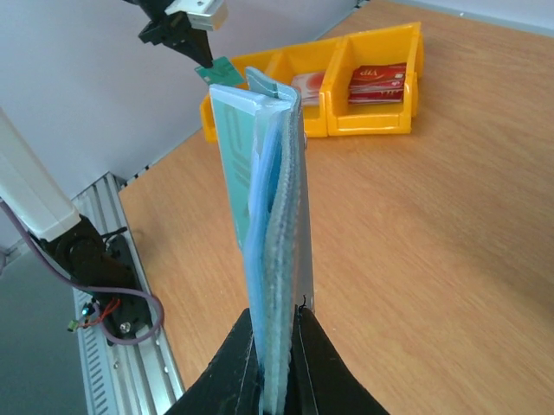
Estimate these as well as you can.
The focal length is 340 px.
Q1. farther from camera: pixel (100, 200) or pixel (330, 87)?
A1. pixel (100, 200)

Q2. Work out how far pixel (119, 329) is from the camera's viewpoint. Say it as you would aloud.
A2. forty-eight centimetres

Q3. Which is nearer in depth, pixel (336, 283) or pixel (538, 379)?
A3. pixel (538, 379)

Q4. Roughly how much farther back than pixel (396, 219) is pixel (92, 307)? Say it as you would aloud.
A4. ten centimetres

